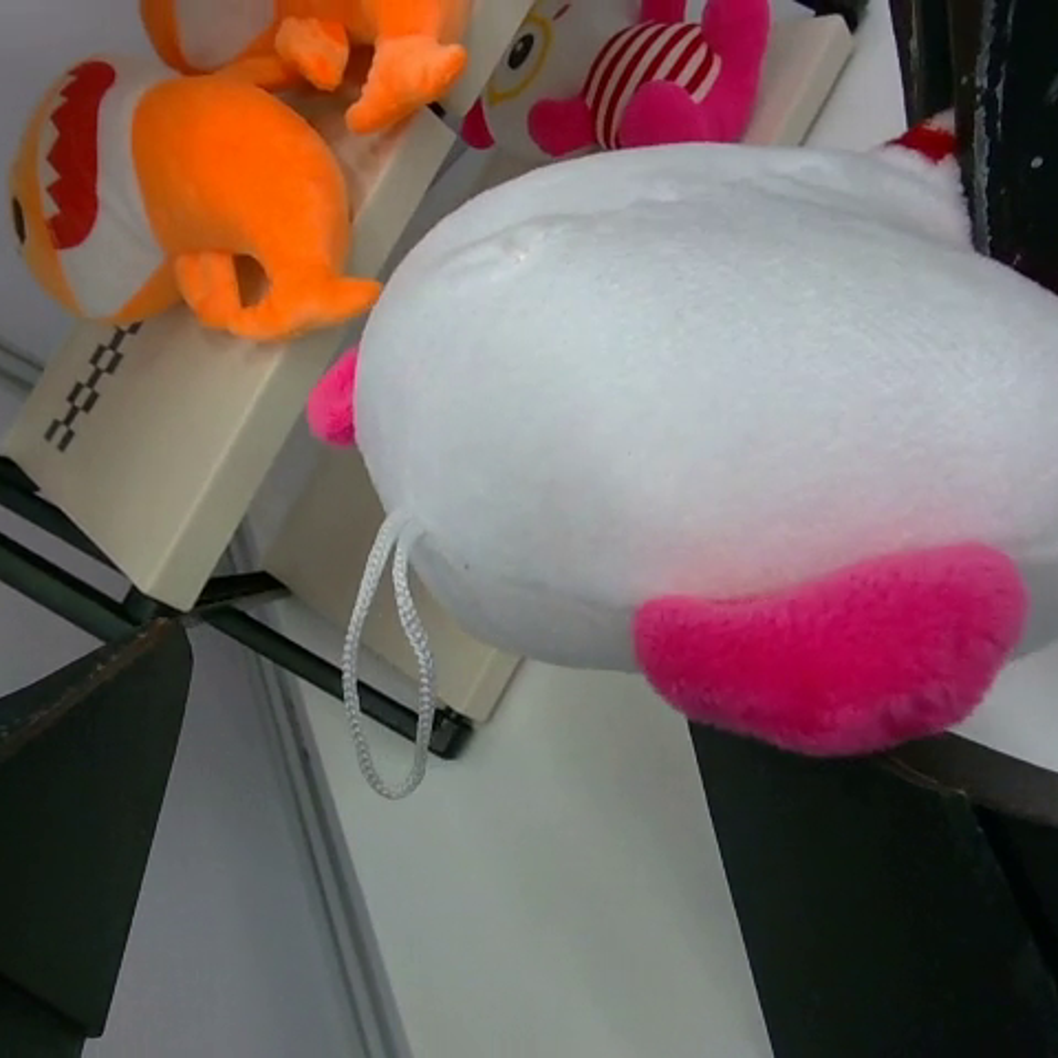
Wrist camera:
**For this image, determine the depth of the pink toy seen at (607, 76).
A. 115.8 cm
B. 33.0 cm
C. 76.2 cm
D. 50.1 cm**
D

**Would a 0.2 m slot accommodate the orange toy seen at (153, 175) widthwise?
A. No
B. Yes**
B

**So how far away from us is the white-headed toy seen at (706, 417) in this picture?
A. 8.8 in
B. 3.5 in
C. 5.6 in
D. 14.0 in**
B

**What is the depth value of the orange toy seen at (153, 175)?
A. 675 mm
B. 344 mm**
B

